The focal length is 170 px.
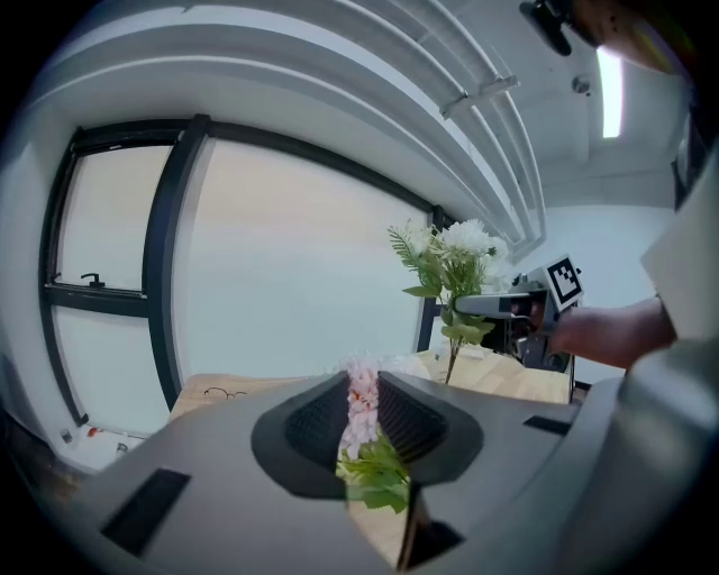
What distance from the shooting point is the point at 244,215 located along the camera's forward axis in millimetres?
677

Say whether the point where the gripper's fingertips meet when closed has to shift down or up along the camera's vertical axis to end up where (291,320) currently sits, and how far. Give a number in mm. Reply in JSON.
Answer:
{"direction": "down", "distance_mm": 117}

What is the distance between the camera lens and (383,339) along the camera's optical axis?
3.897 feet

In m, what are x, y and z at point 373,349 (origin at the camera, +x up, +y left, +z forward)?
(-0.436, -0.098, 1.147)

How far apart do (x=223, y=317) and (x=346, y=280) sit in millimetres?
676

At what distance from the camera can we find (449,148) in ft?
2.821

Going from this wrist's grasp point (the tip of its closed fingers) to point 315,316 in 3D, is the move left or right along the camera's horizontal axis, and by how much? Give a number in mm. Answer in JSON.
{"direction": "left", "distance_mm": 252}

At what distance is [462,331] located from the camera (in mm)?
207

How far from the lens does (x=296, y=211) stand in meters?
0.805

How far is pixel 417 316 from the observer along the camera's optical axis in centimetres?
136.1

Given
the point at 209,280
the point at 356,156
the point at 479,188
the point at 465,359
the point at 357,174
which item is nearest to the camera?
the point at 209,280

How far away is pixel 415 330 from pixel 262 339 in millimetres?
1132

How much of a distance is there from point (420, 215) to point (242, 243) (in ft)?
4.193

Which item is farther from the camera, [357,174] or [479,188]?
[479,188]

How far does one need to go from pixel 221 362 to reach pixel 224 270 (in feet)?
1.488

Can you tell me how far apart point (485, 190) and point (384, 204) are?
0.983 meters

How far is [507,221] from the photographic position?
1556mm

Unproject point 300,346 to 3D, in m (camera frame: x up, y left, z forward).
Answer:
(-0.322, 0.324, 0.876)

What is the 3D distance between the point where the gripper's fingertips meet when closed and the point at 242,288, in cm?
81.9

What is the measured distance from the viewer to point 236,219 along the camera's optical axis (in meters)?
0.661

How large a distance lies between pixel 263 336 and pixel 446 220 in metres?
1.636

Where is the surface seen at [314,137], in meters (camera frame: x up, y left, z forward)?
(0.785, 0.237, 0.695)

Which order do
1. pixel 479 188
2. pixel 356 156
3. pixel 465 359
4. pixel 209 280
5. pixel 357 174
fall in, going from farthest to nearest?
pixel 479 188 > pixel 357 174 > pixel 356 156 > pixel 465 359 > pixel 209 280

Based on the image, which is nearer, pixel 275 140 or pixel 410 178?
pixel 275 140

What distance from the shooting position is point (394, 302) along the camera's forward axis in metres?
1.209

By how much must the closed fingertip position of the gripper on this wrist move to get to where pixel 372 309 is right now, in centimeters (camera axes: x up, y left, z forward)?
(-8.9, -7.7, 100.0)
